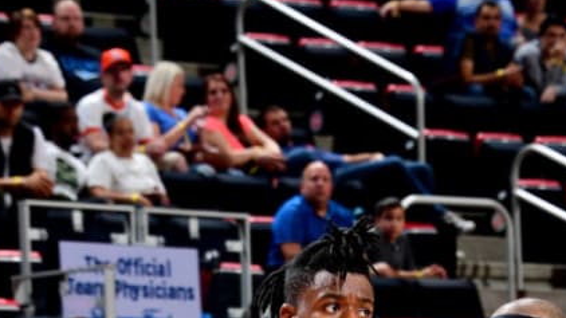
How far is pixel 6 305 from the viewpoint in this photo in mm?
10207

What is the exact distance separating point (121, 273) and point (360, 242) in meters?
4.95

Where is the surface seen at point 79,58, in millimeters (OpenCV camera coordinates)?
(-1404, -695, 12982)

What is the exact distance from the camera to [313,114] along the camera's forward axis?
13939mm

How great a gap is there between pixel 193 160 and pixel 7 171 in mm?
1756

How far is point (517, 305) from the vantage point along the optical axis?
506 centimetres

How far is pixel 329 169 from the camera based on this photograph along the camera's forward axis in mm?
12217

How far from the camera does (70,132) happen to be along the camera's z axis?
12.0 meters

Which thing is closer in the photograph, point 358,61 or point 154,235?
point 154,235

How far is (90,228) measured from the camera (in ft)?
35.8

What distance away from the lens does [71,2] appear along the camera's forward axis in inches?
507

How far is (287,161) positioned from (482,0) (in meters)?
2.83

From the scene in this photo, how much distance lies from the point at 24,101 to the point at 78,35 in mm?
940

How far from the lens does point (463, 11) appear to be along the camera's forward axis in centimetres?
1505

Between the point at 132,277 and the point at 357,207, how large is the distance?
91.6 inches

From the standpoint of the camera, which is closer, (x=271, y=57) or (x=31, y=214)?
(x=31, y=214)

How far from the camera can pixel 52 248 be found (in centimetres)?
1055

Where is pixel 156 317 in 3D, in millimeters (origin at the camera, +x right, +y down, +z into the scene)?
(-708, 884, 10475)

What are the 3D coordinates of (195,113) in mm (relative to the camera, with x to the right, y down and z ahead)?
(-578, -300, 12357)

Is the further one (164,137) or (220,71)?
(220,71)

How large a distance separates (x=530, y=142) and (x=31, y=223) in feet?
15.7
